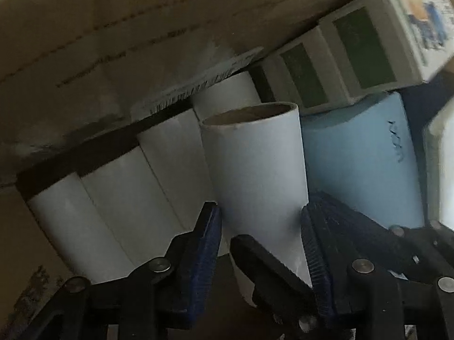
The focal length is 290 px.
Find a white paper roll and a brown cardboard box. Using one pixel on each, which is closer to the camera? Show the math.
White paper roll: at (236, 92), depth ≈ 17.8 cm
Brown cardboard box: at (92, 45), depth ≈ 5.1 cm
Compare the depths: 5.1 < 17.8
Answer: brown cardboard box
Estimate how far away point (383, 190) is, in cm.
14.6
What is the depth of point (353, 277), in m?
0.073
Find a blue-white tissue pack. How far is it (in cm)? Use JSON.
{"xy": [359, 152], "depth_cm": 13.6}
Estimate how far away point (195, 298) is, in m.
0.071
